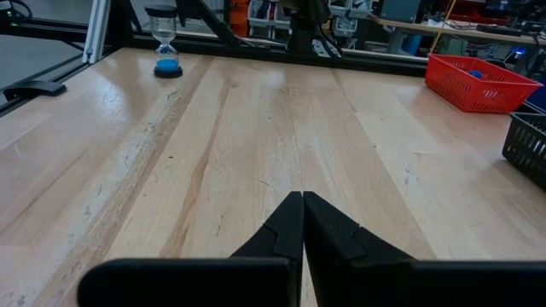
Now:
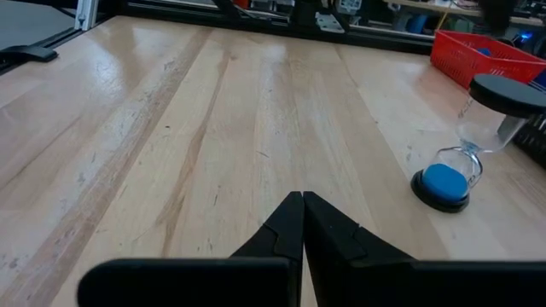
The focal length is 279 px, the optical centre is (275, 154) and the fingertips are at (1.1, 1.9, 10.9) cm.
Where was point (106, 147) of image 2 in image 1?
[111, 180]
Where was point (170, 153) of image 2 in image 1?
[173, 183]
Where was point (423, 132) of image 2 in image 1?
[420, 155]
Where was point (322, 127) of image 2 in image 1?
[322, 153]
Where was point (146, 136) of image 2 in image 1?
[150, 167]
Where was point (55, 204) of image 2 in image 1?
[62, 238]
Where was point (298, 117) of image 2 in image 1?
[297, 143]
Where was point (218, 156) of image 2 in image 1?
[221, 186]
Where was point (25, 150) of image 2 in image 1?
[33, 185]
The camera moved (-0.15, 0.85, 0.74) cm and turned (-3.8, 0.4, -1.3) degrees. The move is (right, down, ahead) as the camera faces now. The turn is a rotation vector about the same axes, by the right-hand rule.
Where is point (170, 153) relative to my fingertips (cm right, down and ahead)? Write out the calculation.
In image 1: (173, 183)
Lens distortion: small
Corrected for the turn = (173, 183) rotated by (3.8, -0.4, 1.3) degrees = (171, 162)
Parallax in y = 162 − 153 = 9 px, too small to triangulate
Depth by eye ≈ 23.5 cm
Right of the camera = (x − centre x) × depth / focal length = (170 − 275) × 23.5 / 279 = -8.8 cm
Down from the camera = (y − centre y) × depth / focal length = (153 − 154) × 23.5 / 279 = -0.1 cm
From the fingertips = (right, down, depth) − fingertips = (-8.8, -0.1, 23.5) − (1.1, 1.9, 10.9) = (-9.9, -2.0, 12.6) cm
Would closing now pinch that exact spot? no
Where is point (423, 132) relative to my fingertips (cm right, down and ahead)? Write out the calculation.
In image 1: (420, 155)
Lens distortion: small
Corrected for the turn = (420, 155) rotated by (3.8, -0.4, 1.3) degrees = (418, 140)
Parallax in y = 140 − 132 = 8 px, too small to triangulate
Depth by eye ≈ 31.9 cm
Right of the camera ≈ 17.1 cm
Down from the camera ≈ -2.5 cm
From the fingertips = (right, down, depth) − fingertips = (17.1, -2.5, 31.9) − (1.1, 1.9, 10.9) = (16.0, -4.4, 21.0) cm
Would closing now pinch that exact spot? no
